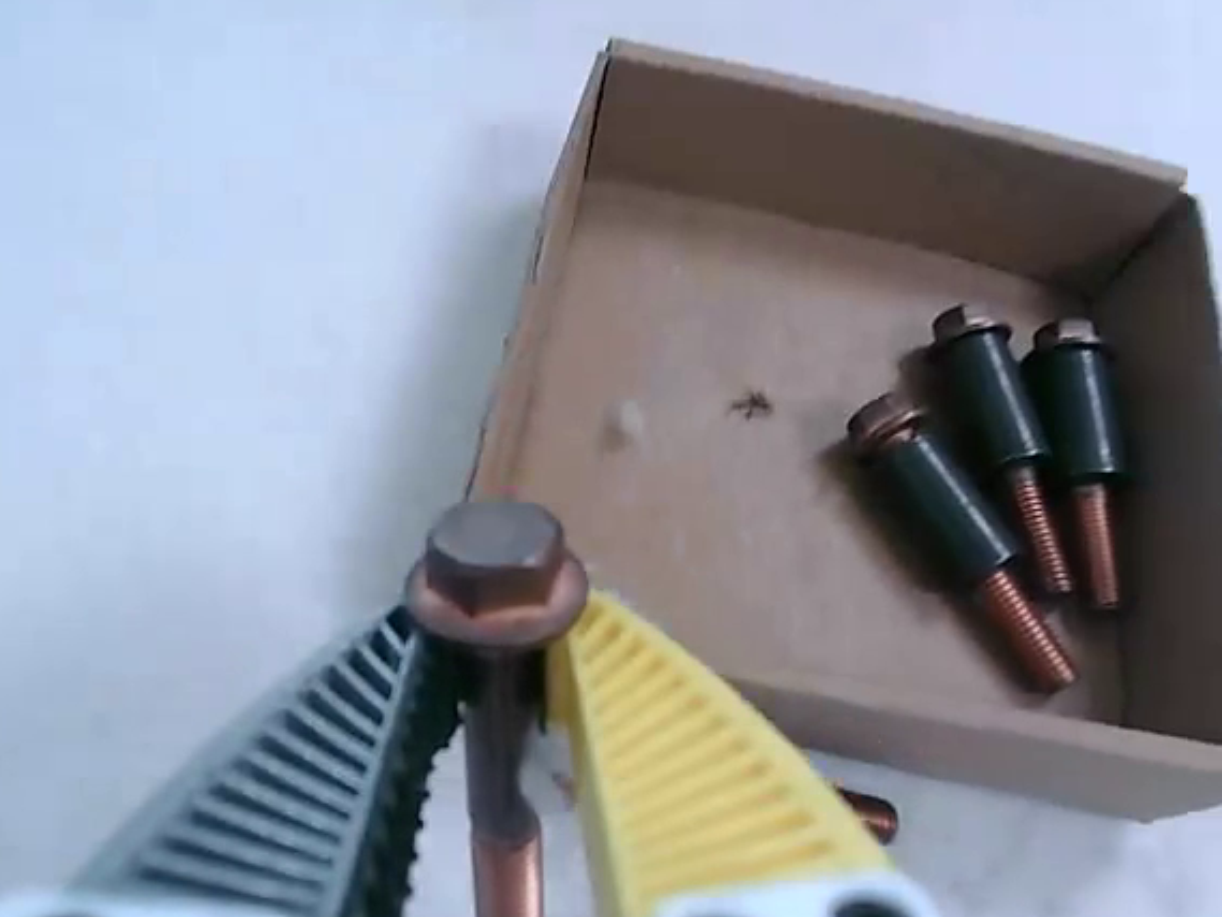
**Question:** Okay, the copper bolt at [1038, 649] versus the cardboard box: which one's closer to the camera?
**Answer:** That would be the copper bolt.

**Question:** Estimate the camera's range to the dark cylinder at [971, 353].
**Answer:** Estimated at 270 millimetres.

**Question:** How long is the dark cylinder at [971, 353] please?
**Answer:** Best guess, 47 millimetres.

